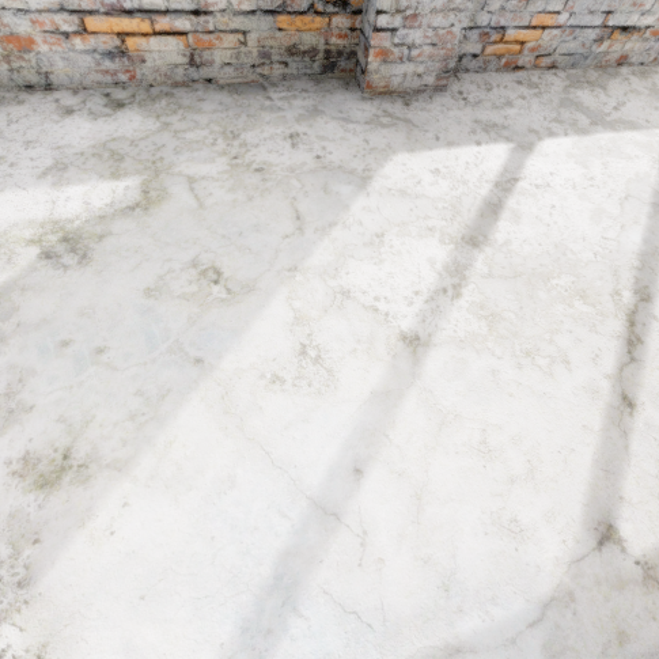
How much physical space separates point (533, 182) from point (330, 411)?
1.85 meters

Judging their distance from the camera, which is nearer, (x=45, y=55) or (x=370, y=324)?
(x=370, y=324)

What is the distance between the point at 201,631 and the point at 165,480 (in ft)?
1.50

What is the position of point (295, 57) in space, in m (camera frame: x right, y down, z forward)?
(-0.20, -1.67, 2.60)

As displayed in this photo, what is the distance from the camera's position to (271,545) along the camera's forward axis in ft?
4.87

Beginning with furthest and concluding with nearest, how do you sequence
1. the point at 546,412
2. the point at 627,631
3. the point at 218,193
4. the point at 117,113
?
1. the point at 117,113
2. the point at 218,193
3. the point at 546,412
4. the point at 627,631

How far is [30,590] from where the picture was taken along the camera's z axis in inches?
55.2

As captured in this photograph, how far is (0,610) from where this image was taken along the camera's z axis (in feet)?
4.51

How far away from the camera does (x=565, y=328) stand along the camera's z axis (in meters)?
1.96

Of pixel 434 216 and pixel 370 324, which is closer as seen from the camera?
pixel 370 324

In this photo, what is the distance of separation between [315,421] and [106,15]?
2.27 m

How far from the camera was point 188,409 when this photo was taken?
5.51 feet

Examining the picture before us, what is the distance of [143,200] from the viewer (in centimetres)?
215

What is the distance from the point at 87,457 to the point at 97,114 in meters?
1.85

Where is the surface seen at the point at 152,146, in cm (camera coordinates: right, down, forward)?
(-92, -97, 233)

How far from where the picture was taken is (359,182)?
232 centimetres

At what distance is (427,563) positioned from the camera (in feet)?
4.85

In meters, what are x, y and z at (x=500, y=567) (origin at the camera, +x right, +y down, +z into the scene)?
(0.59, 0.81, 1.48)

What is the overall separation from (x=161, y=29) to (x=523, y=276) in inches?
91.0

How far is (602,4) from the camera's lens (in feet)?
8.92

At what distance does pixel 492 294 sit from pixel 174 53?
219cm

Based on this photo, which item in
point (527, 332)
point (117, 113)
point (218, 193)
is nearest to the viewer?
point (527, 332)
